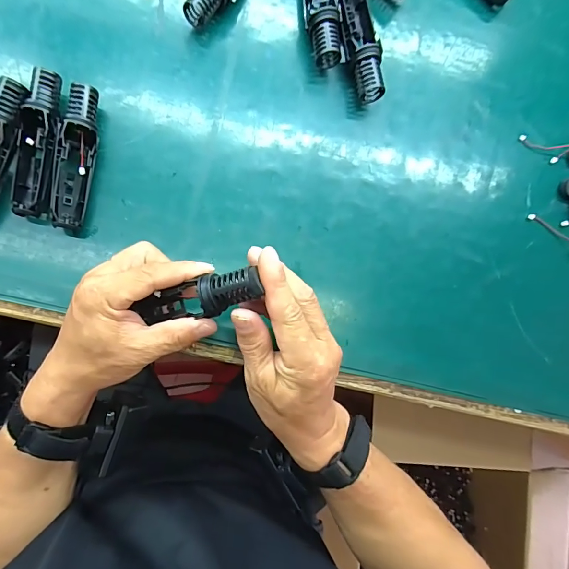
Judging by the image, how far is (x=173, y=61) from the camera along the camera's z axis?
365mm

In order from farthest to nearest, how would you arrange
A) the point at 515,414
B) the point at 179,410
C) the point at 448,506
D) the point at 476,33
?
the point at 448,506 → the point at 179,410 → the point at 476,33 → the point at 515,414

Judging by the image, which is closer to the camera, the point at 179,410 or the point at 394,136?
the point at 394,136

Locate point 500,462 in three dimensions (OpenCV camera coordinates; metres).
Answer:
(0.469, 0.394, 0.870)

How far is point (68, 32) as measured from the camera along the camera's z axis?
34.7 cm

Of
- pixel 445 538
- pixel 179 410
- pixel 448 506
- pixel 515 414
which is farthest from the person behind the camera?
pixel 448 506

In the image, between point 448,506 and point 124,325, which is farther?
point 448,506

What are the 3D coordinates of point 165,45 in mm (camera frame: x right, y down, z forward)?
(-115, -223, 366)

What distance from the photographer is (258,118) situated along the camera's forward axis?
0.375m

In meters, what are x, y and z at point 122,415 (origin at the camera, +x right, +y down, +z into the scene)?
(-0.136, 0.109, 0.298)

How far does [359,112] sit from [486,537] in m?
1.063

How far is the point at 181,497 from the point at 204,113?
35.6cm

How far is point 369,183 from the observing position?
0.385 m

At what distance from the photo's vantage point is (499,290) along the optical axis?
396 millimetres

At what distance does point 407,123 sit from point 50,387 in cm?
39.6

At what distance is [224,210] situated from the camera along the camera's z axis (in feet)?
1.165

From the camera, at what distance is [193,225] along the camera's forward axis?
0.349 m

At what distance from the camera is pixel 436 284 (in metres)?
0.383

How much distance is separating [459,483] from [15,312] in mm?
1120

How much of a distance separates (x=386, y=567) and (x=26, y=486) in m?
0.301

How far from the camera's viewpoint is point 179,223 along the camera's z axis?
34.7 centimetres

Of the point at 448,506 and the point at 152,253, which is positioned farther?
the point at 448,506

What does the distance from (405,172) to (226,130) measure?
0.578 feet
